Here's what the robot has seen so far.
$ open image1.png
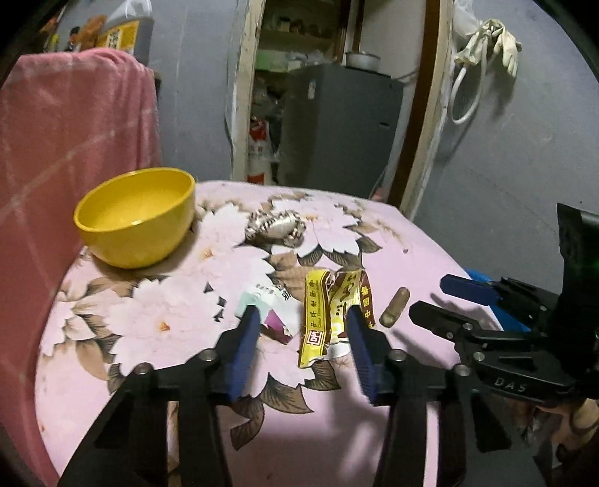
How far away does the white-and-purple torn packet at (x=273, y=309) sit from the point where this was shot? 6.5 inches
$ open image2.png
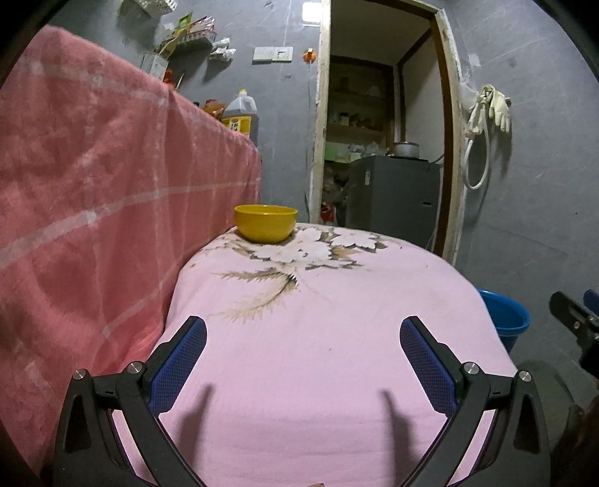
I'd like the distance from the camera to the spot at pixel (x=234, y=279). 10.3 inches
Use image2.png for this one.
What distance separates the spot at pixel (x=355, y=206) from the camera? 60.6 inches
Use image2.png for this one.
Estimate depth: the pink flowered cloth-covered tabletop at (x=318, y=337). 7.2 inches
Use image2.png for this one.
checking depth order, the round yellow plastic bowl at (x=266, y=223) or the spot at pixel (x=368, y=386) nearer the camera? The spot at pixel (x=368, y=386)
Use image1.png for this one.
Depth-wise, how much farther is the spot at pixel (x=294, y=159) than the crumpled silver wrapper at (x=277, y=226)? 38.9 inches
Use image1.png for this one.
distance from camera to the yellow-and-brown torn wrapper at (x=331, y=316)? 6.1 inches
